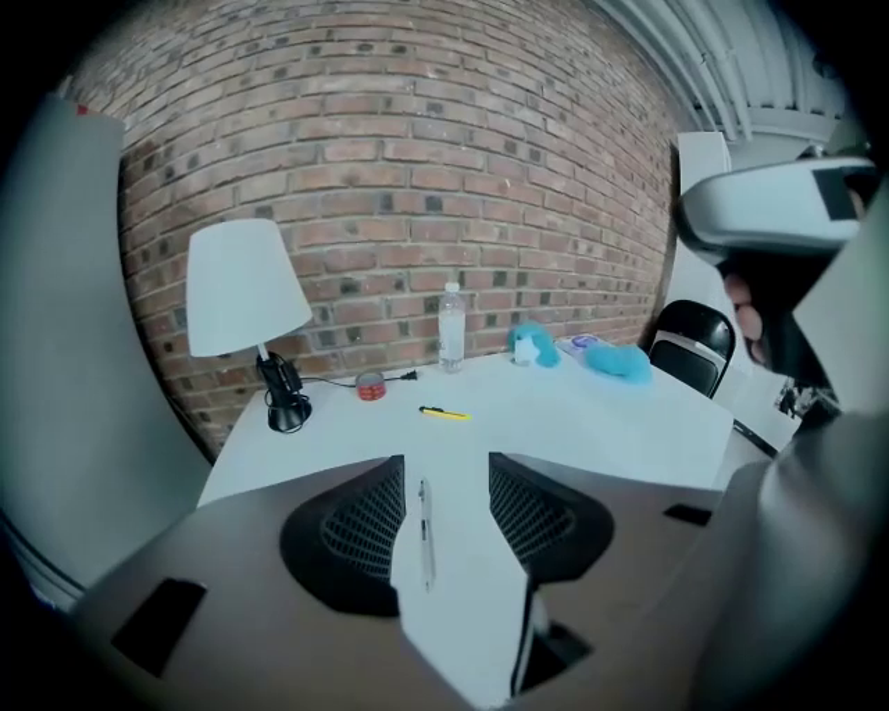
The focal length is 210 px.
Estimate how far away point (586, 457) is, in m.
0.292
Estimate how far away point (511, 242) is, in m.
0.506
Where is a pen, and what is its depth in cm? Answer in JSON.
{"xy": [427, 411], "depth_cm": 39.6}
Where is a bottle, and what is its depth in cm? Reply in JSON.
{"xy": [452, 310], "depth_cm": 46.4}
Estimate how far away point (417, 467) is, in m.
0.291
